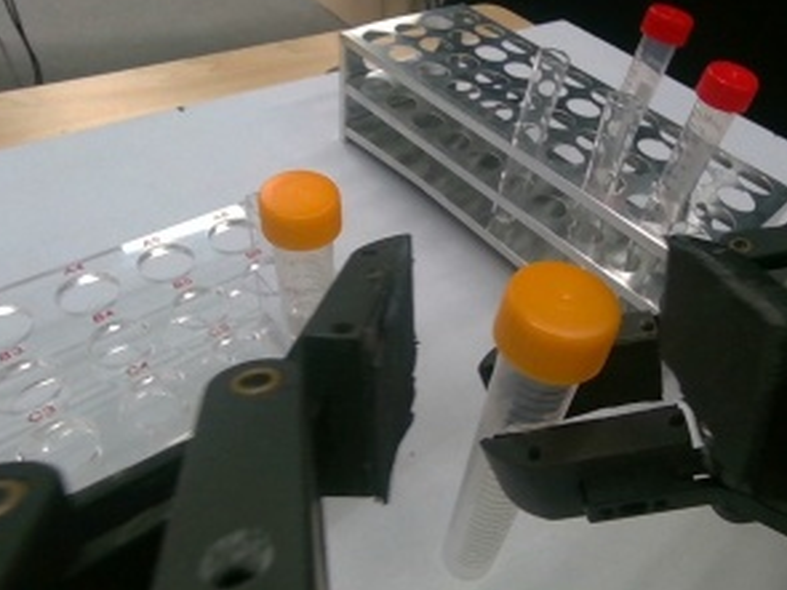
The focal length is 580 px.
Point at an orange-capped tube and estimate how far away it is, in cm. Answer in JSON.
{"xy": [556, 327], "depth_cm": 9.5}
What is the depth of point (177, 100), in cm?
42.0
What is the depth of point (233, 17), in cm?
203.9
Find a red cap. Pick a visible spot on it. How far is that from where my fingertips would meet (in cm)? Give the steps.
Where the fingertips would meet: pixel (531, 283), depth ≈ 11.2 cm
Red cap: pixel (729, 81), depth ≈ 22.1 cm
Forward = object depth − fingertip depth = 22.1 − 11.2 = 10.9 cm
Right of the fingertips ≈ 8.6 cm
Down from the fingertips ≈ -7.5 cm
Distance = √(forward² + right² + down²) = √(10.9² + 8.6² + (-7.5)²) = 15.8 cm
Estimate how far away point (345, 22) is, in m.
2.123
